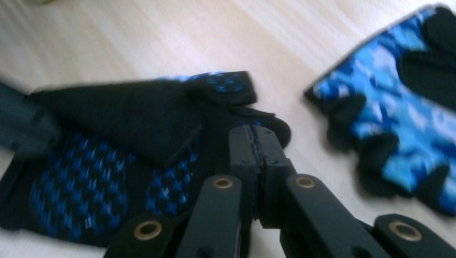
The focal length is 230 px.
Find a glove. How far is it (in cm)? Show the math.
Location: (396, 126)
Edge pixels: (329, 128), (447, 110)
Size in the image = sqrt((447 - 329)^2 + (128 - 110)^2) = 119 px
True size ≈ 5.8 cm
Depth = focal length * true size / size in the image = 230 * 5.8 / 119 = 11.2 cm
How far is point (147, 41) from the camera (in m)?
0.142
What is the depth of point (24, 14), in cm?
14.7
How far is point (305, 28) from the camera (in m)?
0.149
